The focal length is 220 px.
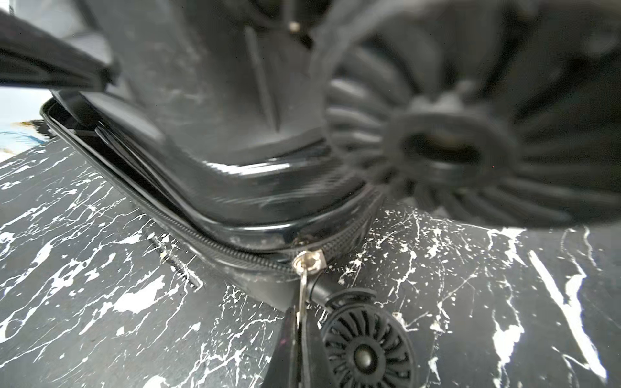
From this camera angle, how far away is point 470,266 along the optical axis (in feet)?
0.597

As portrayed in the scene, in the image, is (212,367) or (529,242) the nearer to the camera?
(212,367)

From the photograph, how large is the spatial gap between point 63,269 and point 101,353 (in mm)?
113

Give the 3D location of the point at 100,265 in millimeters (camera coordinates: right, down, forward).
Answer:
(-204, 65, 219)

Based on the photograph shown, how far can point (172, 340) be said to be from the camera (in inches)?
6.59

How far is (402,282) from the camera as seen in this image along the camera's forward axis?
0.179 meters

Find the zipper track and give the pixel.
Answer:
(201,247)

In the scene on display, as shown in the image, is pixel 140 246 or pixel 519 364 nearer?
pixel 519 364

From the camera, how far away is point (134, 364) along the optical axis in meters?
0.160

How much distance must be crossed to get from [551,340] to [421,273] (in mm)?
81

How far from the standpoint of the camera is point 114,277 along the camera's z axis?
0.684 feet

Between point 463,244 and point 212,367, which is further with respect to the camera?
point 463,244

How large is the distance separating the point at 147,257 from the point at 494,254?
1.059 ft

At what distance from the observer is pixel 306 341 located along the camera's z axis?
7.1 cm

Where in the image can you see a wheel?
(365, 356)

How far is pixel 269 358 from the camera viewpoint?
153mm

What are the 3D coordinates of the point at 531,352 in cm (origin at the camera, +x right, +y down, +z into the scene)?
(15.0, 9.5, 14.2)

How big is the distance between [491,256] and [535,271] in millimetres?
29

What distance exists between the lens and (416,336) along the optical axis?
0.154 m
